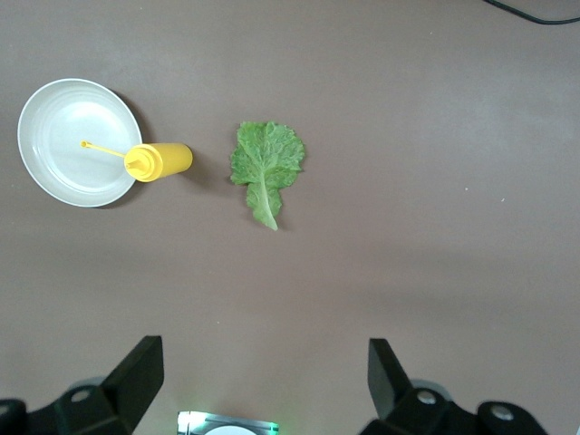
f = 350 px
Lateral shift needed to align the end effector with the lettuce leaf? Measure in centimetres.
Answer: left by 2.3 cm
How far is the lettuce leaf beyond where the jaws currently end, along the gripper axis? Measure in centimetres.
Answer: 41.4 cm
